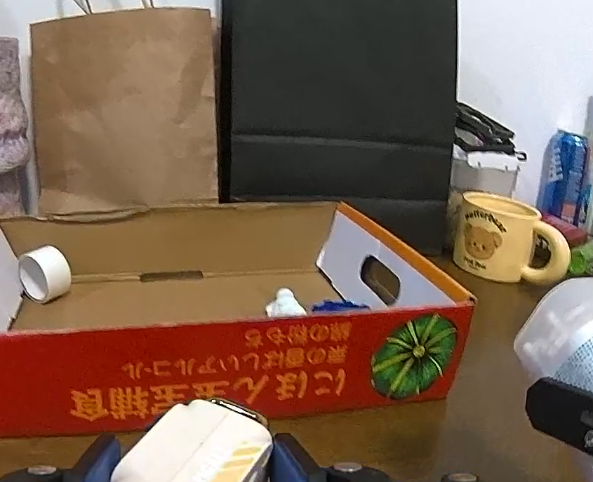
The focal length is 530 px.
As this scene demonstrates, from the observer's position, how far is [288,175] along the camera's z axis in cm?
54.9

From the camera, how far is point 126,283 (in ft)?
1.499

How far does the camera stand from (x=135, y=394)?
25.7 cm

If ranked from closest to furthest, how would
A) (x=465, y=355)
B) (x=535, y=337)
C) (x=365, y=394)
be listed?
(x=535, y=337) → (x=365, y=394) → (x=465, y=355)

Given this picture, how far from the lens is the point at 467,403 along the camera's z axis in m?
0.328

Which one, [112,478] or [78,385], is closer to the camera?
[112,478]

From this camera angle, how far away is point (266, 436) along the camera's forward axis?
0.141 meters

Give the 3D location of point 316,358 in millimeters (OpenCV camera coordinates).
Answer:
(12, 64, 284)

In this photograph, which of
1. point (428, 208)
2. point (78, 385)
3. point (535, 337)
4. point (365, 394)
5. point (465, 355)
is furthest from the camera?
point (428, 208)

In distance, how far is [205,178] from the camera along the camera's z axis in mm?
565

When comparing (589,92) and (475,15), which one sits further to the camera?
(589,92)

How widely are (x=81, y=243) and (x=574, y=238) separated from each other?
24.11 inches

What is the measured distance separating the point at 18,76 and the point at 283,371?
17.02 inches

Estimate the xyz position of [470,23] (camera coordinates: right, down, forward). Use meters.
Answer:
(0.251, -0.305, 0.661)

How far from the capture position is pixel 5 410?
0.237 metres

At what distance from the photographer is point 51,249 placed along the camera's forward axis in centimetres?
40.9

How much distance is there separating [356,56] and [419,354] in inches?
13.59

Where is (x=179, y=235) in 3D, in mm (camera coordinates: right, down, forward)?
(-106, -6, 471)

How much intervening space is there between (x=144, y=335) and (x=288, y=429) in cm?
10.2

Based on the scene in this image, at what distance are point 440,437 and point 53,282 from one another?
31.8 cm

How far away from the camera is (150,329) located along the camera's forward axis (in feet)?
0.807

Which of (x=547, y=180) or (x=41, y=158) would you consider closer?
(x=41, y=158)

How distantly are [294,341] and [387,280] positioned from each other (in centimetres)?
16.0
